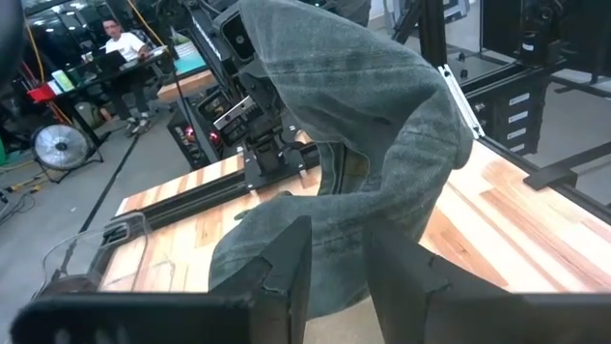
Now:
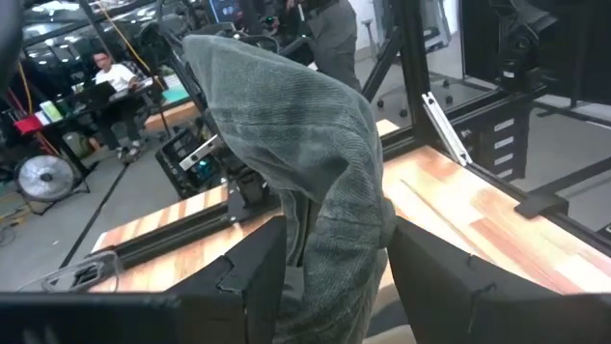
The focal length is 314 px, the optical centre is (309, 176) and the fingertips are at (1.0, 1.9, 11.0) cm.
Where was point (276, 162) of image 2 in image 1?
[330, 110]
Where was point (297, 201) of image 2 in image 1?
[335, 154]
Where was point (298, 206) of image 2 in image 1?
[336, 159]
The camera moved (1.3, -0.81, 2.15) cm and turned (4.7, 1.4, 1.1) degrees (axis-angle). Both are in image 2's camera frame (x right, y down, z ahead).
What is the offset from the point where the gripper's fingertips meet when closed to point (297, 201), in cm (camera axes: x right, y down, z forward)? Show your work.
Match in image 1: (335, 154)
Lens distortion: small
Corrected for the turn = (335, 154) rotated by (-4.7, -1.4, -1.1) degrees = (327, 179)
Shift in x = 327 - 297 = 30 px
Pixels from centre = 327 - 309 = 18 px
Depth = (focal length * move right - pixels from centre * move ahead) / shift = (314 * 1.3 - 18 * 2.15) / 30 = (408.2 - 38.7) / 30 = 369.5 / 30 = 12.3 cm
Right of the camera = (x - centre x) * depth / focal length = (297 - 309) * 12.3 / 314 = -0.5 cm
Down from the camera = (y - centre y) * depth / focal length = (201 - 176) * 12.3 / 314 = 1.0 cm
Offset = (right, down, depth) - fingertips = (-0.5, 1.0, 12.3) - (1.0, 1.9, 11.0) = (-1.5, -0.9, 1.3) cm
Between the fingers? no
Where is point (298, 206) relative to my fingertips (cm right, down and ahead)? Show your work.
Match in image 1: (336, 159)
Lens distortion: small
Corrected for the turn = (336, 159) rotated by (-4.7, -1.4, -1.1) degrees = (328, 184)
Shift in x = 328 - 298 = 30 px
Pixels from centre = 328 - 309 = 19 px
Depth = (focal length * move right - pixels from centre * move ahead) / shift = (314 * 1.3 - 19 * 2.15) / 30 = (408.2 - 40.85) / 30 = 367.35 / 30 = 12.2 cm
Right of the camera = (x - centre x) * depth / focal length = (298 - 309) * 12.2 / 314 = -0.4 cm
Down from the camera = (y - centre y) * depth / focal length = (206 - 176) * 12.2 / 314 = 1.2 cm
Offset = (right, down, depth) - fingertips = (-0.4, 1.2, 12.2) - (1.0, 1.9, 11.0) = (-1.4, -0.7, 1.2) cm
Between the fingers? maybe
